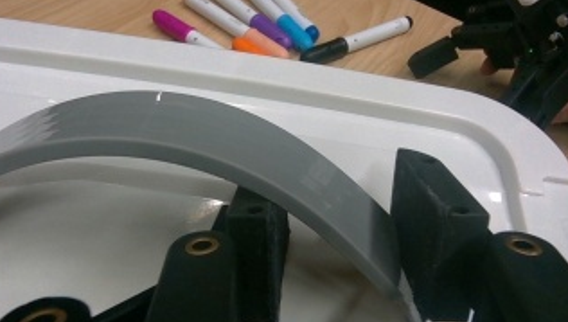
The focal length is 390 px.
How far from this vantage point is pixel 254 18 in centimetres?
36.6

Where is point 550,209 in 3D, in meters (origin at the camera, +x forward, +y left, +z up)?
(0.125, -0.089, -0.016)

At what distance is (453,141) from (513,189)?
0.094ft

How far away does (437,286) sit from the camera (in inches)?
2.98

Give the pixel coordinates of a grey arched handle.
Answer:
(193,132)

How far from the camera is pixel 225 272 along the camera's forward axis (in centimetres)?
6.3

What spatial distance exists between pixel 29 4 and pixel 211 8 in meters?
0.17

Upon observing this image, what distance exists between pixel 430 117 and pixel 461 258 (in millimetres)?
88

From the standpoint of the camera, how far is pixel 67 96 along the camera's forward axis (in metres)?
0.15

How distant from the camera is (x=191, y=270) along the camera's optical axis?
0.06m

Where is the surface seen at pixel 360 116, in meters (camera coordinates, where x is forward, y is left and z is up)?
(0.155, -0.031, 0.018)

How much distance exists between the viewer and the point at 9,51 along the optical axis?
15.7cm

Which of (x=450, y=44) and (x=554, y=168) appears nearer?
(x=554, y=168)

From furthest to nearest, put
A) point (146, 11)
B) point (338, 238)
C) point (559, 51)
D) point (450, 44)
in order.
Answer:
point (146, 11), point (450, 44), point (559, 51), point (338, 238)

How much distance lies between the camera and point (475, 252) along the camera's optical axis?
0.237 ft

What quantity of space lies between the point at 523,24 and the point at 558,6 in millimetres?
30

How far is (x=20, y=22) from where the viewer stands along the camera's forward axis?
0.16m
